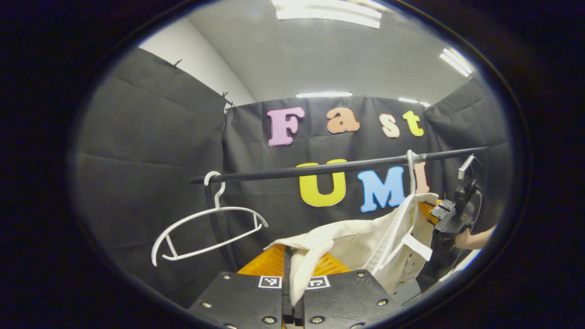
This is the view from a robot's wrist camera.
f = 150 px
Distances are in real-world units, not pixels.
Query: I'd like to know the distance between point column 343, row 87 and point column 379, row 216.
Result: 249.8cm
Query: How far back from the lens is point column 234, row 186?
Result: 94.0cm
Query: How far off is point column 379, row 216 from whoever took this picture?
Result: 82.3cm
Query: Of point column 247, row 92 and point column 226, row 73, which sits deeper in the scene?
Result: Point column 247, row 92
Query: Estimate the camera's range to point column 318, row 126.
Result: 104.6cm
Query: What is the true 3D distance from point column 364, row 136 to point column 226, row 73?
Result: 182.7cm
Query: how much further is point column 343, row 87 than point column 364, row 136 from the cam
Result: 121.7cm
